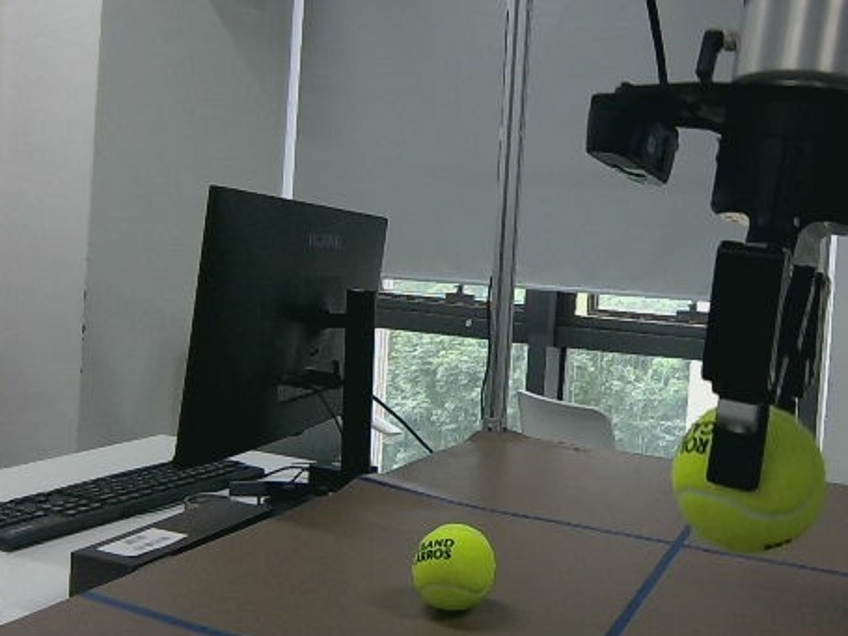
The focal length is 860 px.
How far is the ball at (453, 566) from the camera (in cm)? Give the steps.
Physical size: about 6.6 cm
Endpoints: (453, 525), (453, 610)
Size in pixels = 610 - 525 = 85 px
Depth = focal length * physical size / size in pixels = 860 * 6.6 / 85 = 66.8 cm
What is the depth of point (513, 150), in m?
1.385
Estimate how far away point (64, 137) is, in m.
2.126
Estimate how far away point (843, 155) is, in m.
0.374
